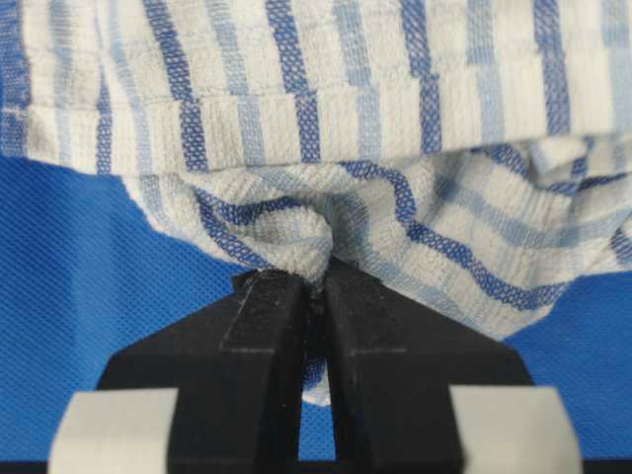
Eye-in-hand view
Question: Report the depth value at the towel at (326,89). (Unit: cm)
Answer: 14.6 cm, roughly.

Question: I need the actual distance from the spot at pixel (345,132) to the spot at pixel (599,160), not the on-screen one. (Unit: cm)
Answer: Estimated: 6.5 cm.

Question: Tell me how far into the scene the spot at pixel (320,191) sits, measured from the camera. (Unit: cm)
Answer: About 15.3 cm.

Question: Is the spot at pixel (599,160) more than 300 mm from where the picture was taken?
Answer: No.

